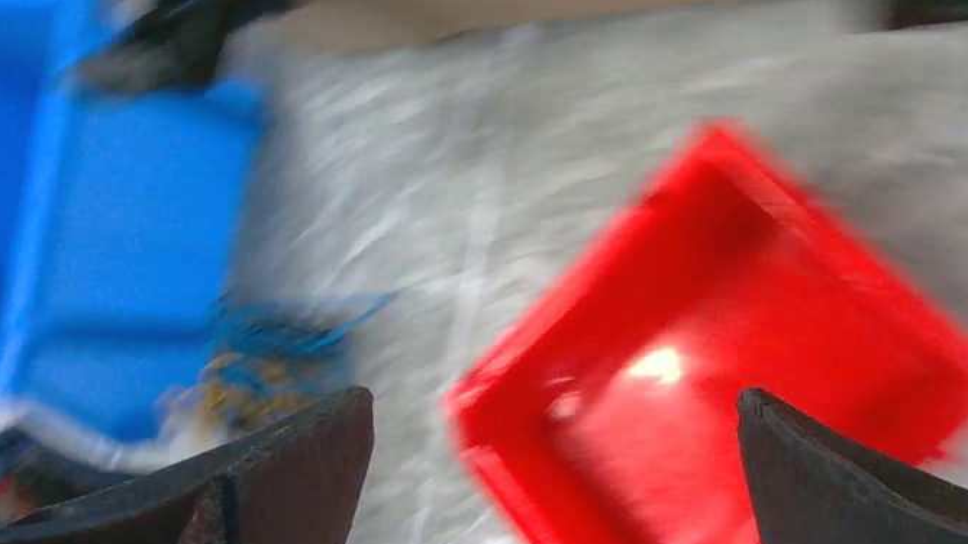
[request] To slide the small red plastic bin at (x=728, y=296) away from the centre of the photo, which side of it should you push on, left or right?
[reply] Left
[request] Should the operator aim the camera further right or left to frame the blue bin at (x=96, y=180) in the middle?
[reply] Left
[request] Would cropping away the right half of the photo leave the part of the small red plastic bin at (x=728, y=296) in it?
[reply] No
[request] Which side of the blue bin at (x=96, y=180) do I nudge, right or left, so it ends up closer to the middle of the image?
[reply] Left
